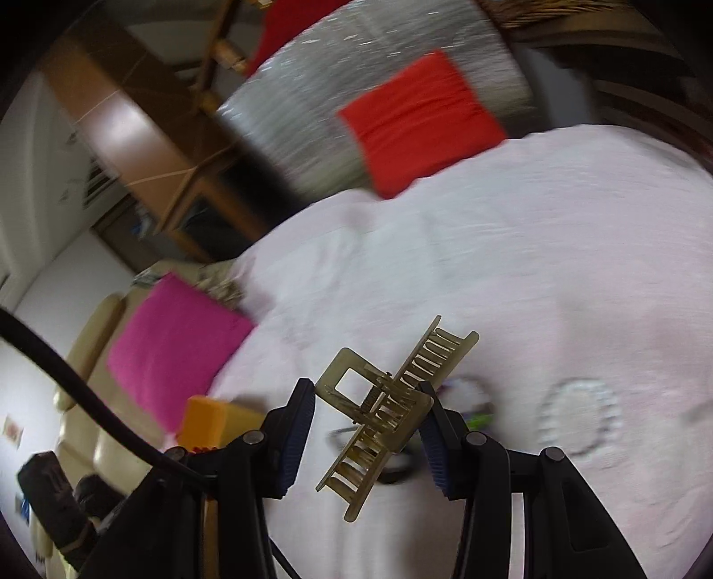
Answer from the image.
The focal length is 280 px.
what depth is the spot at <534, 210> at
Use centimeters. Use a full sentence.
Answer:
The spot at <534, 210> appears at a camera distance of 28.5 cm.
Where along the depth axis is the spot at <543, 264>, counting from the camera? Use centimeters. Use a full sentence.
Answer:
The spot at <543, 264> is at a depth of 23.3 cm.
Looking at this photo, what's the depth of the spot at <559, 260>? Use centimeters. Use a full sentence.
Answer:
In this image, the depth of the spot at <559, 260> is roughly 22.3 cm.
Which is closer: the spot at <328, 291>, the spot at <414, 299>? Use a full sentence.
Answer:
Comparing the spot at <328, 291> with the spot at <414, 299>, the nearer to the camera is the spot at <414, 299>.
